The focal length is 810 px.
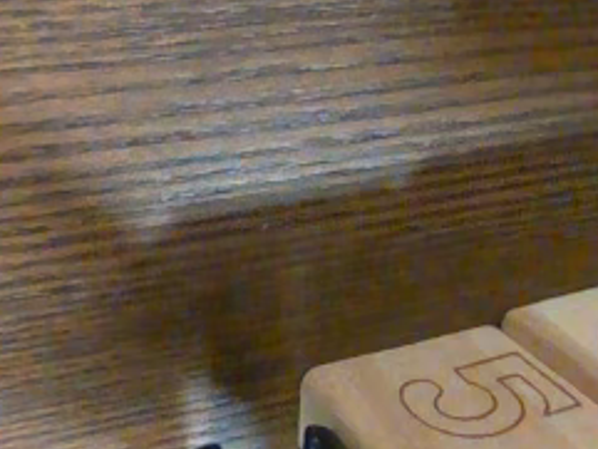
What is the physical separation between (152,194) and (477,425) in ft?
0.145

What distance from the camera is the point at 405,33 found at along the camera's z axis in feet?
0.298

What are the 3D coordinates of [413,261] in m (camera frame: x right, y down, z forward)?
(0.014, 0.005, 0.104)

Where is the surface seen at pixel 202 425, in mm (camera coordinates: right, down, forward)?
(-12, 25, 100)

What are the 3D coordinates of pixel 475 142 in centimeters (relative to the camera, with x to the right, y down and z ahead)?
(2.2, -1.0, 10.1)

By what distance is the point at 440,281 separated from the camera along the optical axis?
4.21 inches

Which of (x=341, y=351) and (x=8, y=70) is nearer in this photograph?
(x=8, y=70)

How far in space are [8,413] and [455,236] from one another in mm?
58

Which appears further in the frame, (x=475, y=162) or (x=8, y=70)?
(x=475, y=162)

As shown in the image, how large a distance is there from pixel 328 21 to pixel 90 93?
0.027 metres

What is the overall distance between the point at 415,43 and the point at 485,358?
40 millimetres

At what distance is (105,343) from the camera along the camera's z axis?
9.0cm

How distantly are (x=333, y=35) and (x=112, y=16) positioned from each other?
2.4 cm

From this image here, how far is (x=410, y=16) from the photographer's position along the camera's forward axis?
90 millimetres

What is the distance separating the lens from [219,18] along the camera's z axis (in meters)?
0.081

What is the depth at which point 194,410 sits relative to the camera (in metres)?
0.099

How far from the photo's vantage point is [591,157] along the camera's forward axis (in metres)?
0.110

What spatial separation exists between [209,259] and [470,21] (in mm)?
41

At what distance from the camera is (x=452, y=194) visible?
10.2cm

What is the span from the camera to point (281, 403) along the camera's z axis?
0.104 meters
